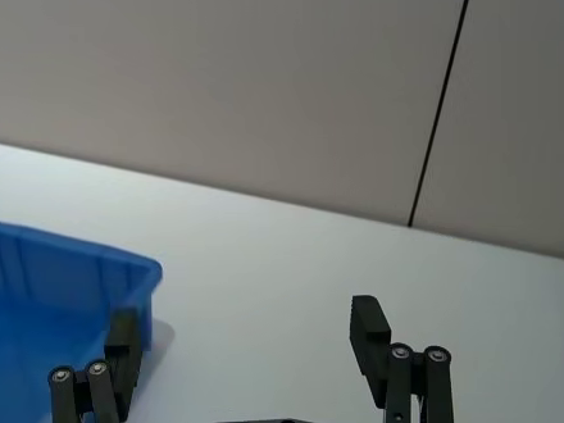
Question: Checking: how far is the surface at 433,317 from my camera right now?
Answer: Approx. 45.7 cm.

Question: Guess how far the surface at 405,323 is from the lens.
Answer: Approx. 44.8 cm.

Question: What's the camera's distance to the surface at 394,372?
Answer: Approx. 14.4 cm.

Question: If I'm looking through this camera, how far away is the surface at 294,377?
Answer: Approx. 38.8 cm.

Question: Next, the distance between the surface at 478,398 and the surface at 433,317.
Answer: Approx. 8.1 cm.

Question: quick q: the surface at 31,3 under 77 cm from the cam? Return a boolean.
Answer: True

